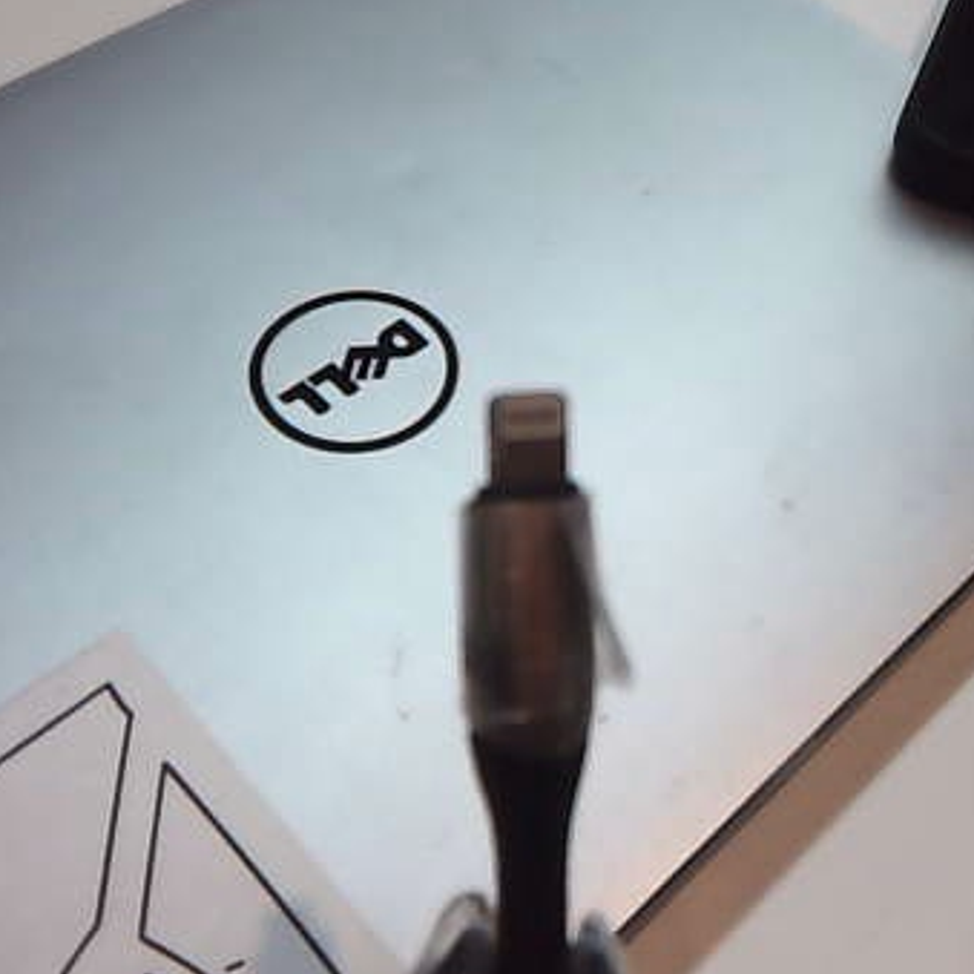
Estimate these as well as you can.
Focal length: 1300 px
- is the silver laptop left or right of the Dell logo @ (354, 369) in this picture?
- left
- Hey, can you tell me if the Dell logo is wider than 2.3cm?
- yes
